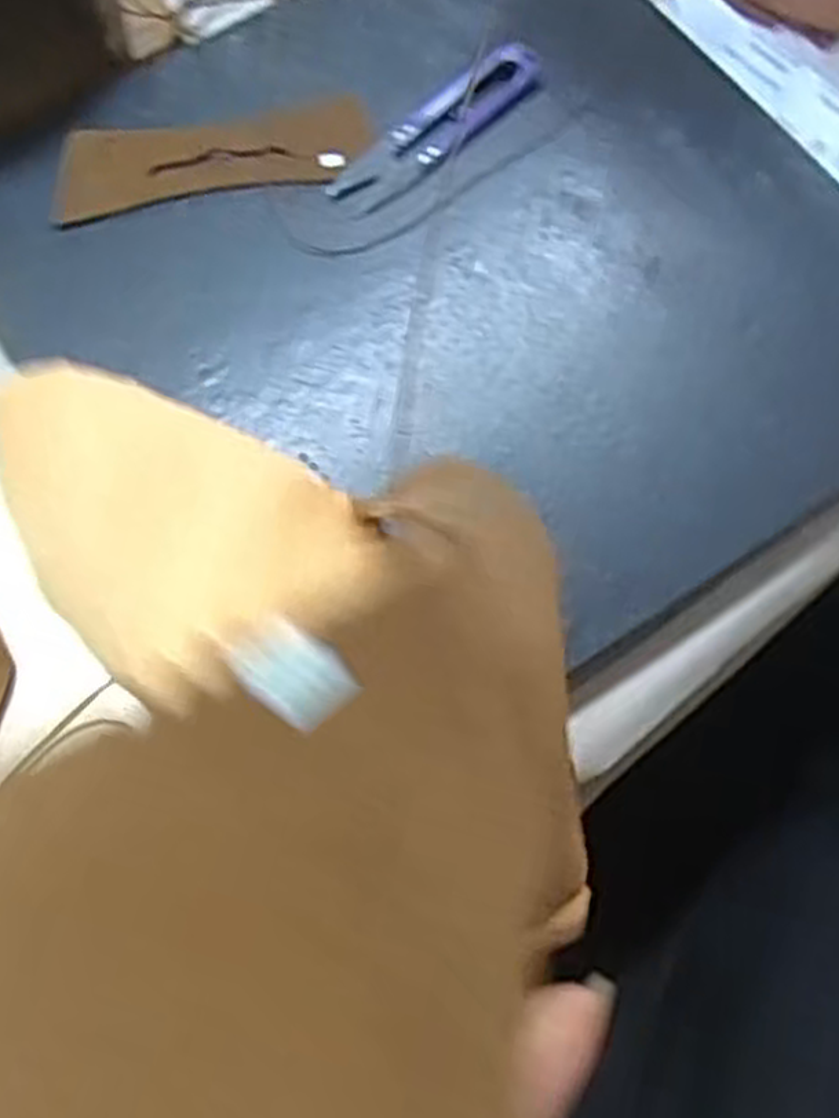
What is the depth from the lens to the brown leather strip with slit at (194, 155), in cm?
43.6
